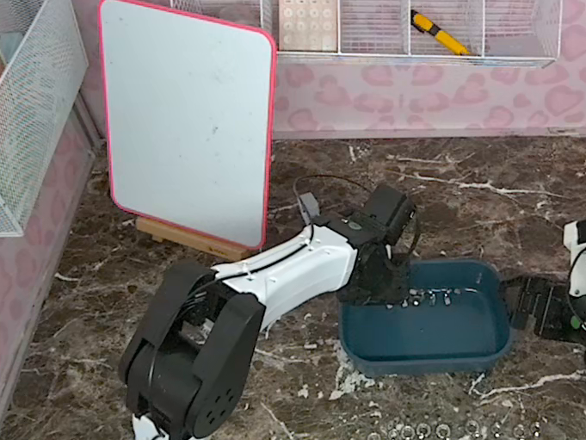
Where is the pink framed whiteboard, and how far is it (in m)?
(197, 110), 1.399 m
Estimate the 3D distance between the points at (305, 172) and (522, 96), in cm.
43.2
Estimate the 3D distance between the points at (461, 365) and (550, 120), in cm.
55.6
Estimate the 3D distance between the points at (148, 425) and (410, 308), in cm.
50.3
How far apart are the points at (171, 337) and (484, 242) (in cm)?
63.3
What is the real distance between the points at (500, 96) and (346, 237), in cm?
60.8
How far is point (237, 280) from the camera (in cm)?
56.8
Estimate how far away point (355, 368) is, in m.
0.929
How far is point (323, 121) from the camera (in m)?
1.256
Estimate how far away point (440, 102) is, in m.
1.220
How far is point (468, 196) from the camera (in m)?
1.140
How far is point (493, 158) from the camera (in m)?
1.201
